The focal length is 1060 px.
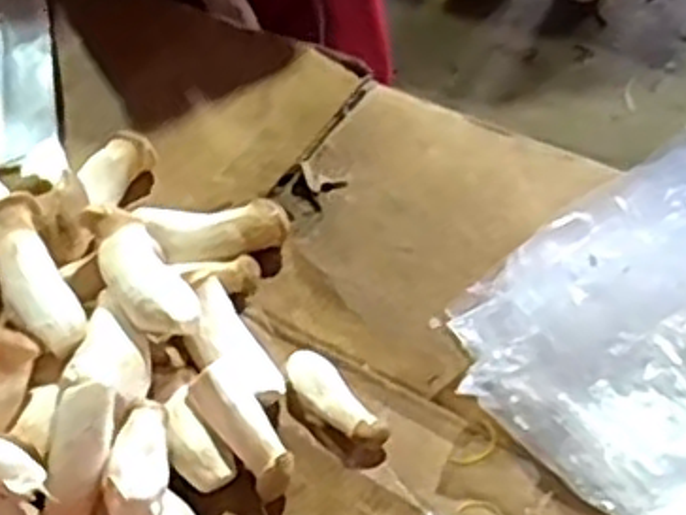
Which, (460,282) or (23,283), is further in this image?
(460,282)

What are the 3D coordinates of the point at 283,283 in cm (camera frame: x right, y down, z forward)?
(-4.1, 1.8, 73.6)

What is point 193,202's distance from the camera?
2.568ft

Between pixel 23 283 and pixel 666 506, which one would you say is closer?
pixel 666 506

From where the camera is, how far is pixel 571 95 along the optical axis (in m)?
2.035

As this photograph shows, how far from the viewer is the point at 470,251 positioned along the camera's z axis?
0.738 metres

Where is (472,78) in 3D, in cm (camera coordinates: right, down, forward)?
(24.5, -34.0, 202.3)

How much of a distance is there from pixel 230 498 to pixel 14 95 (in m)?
0.420

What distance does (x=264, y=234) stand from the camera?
737mm

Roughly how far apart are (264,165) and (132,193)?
10.3 centimetres

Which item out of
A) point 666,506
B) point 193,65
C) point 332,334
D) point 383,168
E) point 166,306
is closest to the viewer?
point 666,506

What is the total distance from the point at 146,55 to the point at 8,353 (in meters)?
0.380

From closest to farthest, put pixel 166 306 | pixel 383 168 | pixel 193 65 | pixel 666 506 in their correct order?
pixel 666 506 < pixel 166 306 < pixel 383 168 < pixel 193 65

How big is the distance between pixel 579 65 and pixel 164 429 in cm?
161.6

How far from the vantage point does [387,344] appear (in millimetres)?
701

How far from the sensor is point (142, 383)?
63.5 centimetres

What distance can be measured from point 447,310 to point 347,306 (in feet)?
0.228

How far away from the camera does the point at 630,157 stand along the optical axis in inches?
77.69

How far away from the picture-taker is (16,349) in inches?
23.91

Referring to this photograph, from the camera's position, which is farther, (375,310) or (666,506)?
(375,310)

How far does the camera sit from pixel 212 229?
0.737 m

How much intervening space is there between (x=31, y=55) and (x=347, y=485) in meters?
0.485

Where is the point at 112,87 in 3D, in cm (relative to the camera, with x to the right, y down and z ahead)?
(-19.5, -14.3, 88.9)
